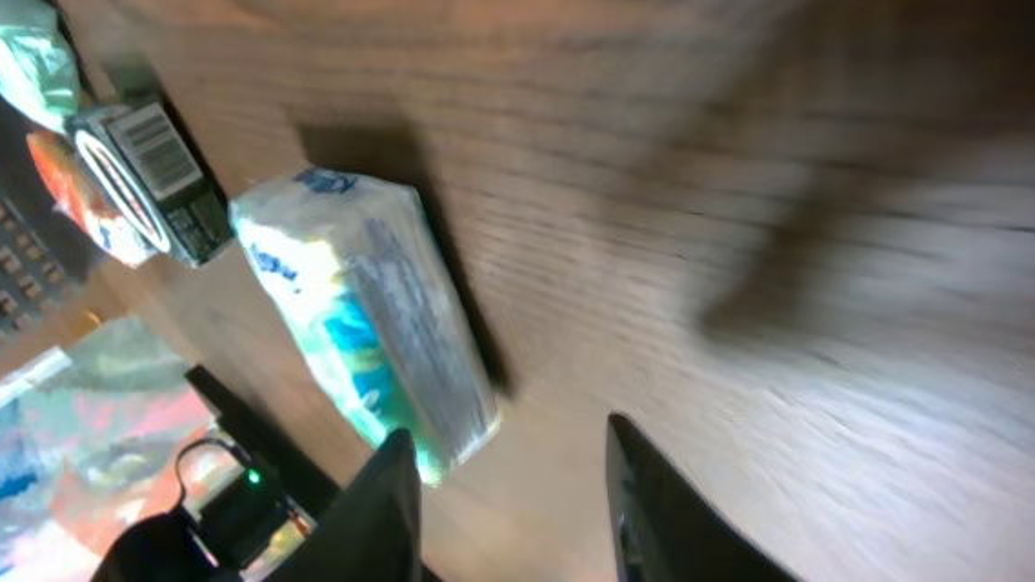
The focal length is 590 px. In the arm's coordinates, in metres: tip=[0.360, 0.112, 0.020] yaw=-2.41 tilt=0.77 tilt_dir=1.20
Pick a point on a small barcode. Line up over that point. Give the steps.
Small barcode: at (150, 142)
Where the gripper would land: (614, 338)
Gap right in the picture ≈ -0.181 m
Gap up in the picture ≈ -0.023 m (as if seen from straight overhead; perspective puts the point's pixel above the landing spot)
Picture right, in the arm's axes = (cos(yaw), sin(yaw)) = (cos(-2.41), sin(-2.41)) = (-0.744, -0.668)
Picture up, in the arm's axes = (-sin(yaw), cos(yaw)) = (0.668, -0.744)
Move = gap right · picture right + gap up · picture up = -0.181 · (-0.744, -0.668) + (-0.023) · (0.668, -0.744) = (0.119, 0.138) m
Target = tip + move = (0.360, 0.112) + (0.119, 0.138) = (0.479, 0.250) m
Distance to move = √(0.119² + 0.138²) = 0.182 m
Lined up before the move (within 0.02 m)? 0.182 ≥ 0.02, so no
